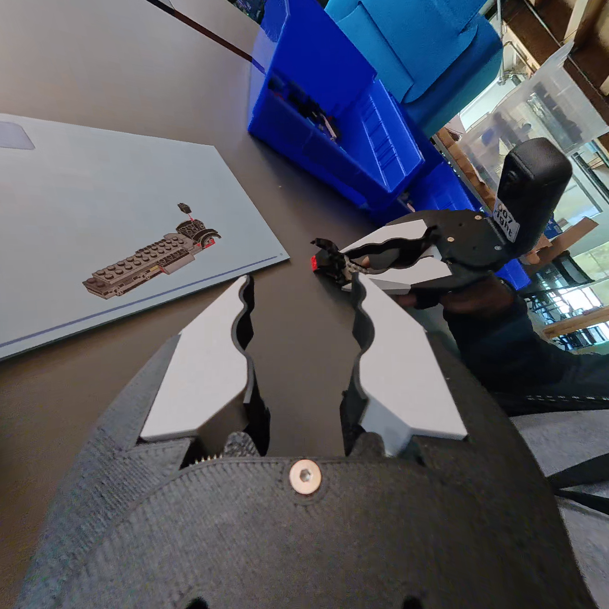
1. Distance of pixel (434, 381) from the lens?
approximately 7.4 cm
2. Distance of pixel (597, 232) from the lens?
approximately 489.2 cm
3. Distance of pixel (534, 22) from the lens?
approximately 483.9 cm
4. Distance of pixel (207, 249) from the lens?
approximately 17.9 cm
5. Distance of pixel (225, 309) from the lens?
approximately 10.4 cm
